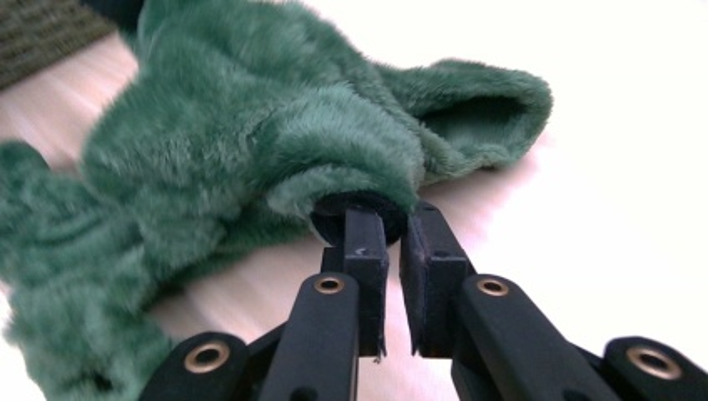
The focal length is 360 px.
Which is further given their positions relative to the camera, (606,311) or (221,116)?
(606,311)

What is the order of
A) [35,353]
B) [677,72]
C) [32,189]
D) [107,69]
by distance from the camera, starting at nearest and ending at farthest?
1. [35,353]
2. [32,189]
3. [677,72]
4. [107,69]

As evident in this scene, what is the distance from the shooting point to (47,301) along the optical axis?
122mm

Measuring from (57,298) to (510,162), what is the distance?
197 mm

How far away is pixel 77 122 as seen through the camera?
25.4cm

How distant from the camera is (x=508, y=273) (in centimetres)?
16.3

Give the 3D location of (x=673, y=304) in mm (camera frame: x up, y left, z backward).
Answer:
(-43, -132, -149)

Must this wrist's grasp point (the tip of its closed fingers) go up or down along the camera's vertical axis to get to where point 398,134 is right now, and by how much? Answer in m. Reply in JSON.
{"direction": "up", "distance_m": 0.025}

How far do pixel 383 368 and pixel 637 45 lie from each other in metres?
0.271

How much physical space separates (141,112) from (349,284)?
3.07 inches

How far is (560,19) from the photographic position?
0.272 metres

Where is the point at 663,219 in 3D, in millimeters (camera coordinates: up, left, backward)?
(-9, -147, -171)

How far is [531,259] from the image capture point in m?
0.166

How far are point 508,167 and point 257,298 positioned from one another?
0.146 metres

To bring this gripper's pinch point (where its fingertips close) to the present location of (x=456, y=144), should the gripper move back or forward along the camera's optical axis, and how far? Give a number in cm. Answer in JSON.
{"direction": "forward", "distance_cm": 6.7}

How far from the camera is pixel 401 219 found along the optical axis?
9.7 centimetres

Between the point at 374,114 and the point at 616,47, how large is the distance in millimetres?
242

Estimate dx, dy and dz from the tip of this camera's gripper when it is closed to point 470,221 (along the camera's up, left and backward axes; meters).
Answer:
(-0.004, -0.049, -0.068)

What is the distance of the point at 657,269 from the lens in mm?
158

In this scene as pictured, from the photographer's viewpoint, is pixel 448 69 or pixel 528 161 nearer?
pixel 448 69

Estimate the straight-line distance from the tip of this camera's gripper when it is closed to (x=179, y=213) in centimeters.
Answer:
6.4

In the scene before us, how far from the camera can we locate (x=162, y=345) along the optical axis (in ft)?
0.385

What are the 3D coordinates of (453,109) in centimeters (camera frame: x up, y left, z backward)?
(4.5, -5.0, -18.0)

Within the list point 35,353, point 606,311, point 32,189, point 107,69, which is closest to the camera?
point 35,353

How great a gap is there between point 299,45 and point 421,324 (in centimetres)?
8.7

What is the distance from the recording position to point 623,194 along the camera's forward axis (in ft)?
0.593

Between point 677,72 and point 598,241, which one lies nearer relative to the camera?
point 598,241
